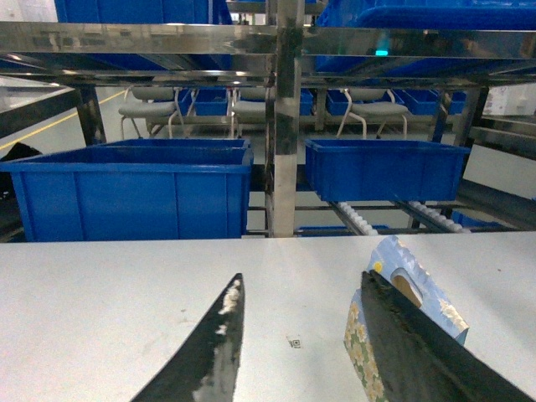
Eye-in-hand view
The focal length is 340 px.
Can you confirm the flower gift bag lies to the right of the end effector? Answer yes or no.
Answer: Yes
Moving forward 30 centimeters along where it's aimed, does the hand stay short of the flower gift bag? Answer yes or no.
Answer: No
